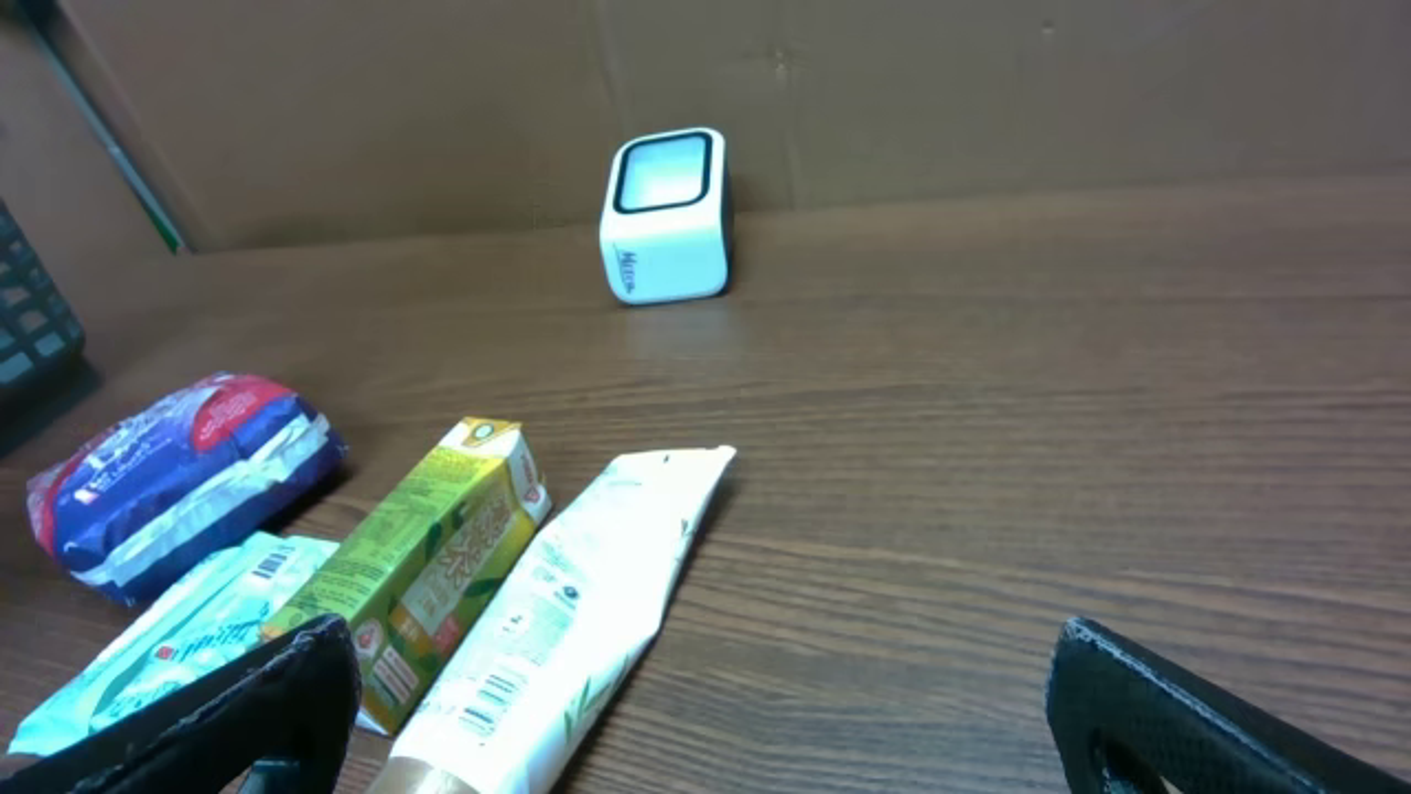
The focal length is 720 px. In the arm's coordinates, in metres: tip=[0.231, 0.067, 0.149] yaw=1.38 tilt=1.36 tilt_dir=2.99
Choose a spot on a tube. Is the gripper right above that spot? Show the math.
Tube: at (576, 607)
Going straight down, the gripper lands: below the image
Offset right in the image: about -0.077 m
Offset up in the image: about 0.123 m
Image right, in the arm's axes = (cos(yaw), sin(yaw)) = (cos(1.38), sin(1.38)) = (0.190, 0.982)
Image up, in the arm's axes = (-sin(yaw), cos(yaw)) = (-0.982, 0.190)
Move = offset right * image right + offset up * image up = -0.077 * (0.190, 0.982) + 0.123 * (-0.982, 0.190) = (-0.135, -0.052) m
Goal = tip + move = (0.231, 0.067) + (-0.135, -0.052) = (0.096, 0.015) m
Length of the move = sqrt((-0.135)^2 + (-0.052)^2) = 0.145 m
Lined up (within 0.02 m)? 0.145 >= 0.02, so no
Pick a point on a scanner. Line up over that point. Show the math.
Scanner: at (669, 215)
Going straight down, the gripper lands: below the image
Offset right in the image: about -0.043 m
Offset up in the image: about 0.424 m
Image right, in the arm's axes = (cos(yaw), sin(yaw)) = (cos(1.38), sin(1.38)) = (0.190, 0.982)
Image up, in the arm's axes = (-sin(yaw), cos(yaw)) = (-0.982, 0.190)
Move = offset right * image right + offset up * image up = -0.043 * (0.190, 0.982) + 0.424 * (-0.982, 0.190) = (-0.425, 0.038) m
Goal = tip + move = (0.231, 0.067) + (-0.425, 0.038) = (-0.194, 0.105) m
Length of the move = sqrt((-0.425)^2 + 0.038^2) = 0.427 m
Lined up already (within 0.02 m)? 0.427 >= 0.02, so no
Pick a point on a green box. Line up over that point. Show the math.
Green box: at (431, 561)
Going straight down, the gripper lands: below the image
Offset right in the image: about -0.137 m
Offset up in the image: about 0.142 m
Image right, in the arm's axes = (cos(yaw), sin(yaw)) = (cos(1.38), sin(1.38)) = (0.190, 0.982)
Image up, in the arm's axes = (-sin(yaw), cos(yaw)) = (-0.982, 0.190)
Move = offset right * image right + offset up * image up = -0.137 * (0.190, 0.982) + 0.142 * (-0.982, 0.190) = (-0.165, -0.108) m
Goal = tip + move = (0.231, 0.067) + (-0.165, -0.108) = (0.066, -0.041) m
Length of the move = sqrt((-0.165)^2 + (-0.108)^2) = 0.197 m
Lined up already (within 0.02 m)? 0.197 >= 0.02, so no
